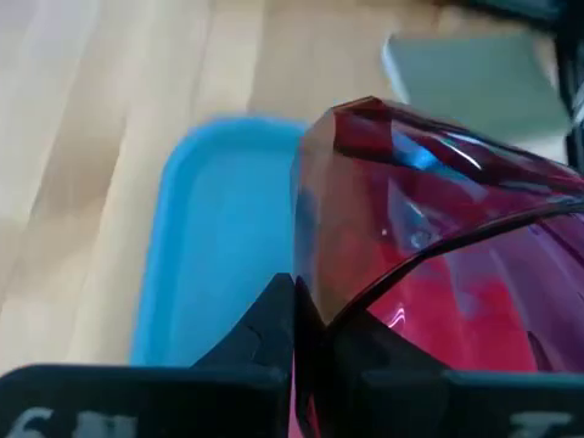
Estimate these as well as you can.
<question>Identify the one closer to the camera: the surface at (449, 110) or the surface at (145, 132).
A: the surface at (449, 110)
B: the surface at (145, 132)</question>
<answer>B</answer>
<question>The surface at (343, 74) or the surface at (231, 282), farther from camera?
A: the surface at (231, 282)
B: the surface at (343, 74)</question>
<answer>B</answer>
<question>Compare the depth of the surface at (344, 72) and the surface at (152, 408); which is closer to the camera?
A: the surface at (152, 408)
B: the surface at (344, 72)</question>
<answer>A</answer>
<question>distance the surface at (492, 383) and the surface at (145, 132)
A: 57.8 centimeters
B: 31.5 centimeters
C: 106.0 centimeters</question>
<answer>B</answer>
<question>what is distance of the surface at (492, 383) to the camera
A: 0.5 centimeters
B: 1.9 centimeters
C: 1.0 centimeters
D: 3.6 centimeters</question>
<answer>D</answer>
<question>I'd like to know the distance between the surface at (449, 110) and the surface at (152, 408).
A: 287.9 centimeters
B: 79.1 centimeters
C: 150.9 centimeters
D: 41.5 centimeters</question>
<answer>D</answer>
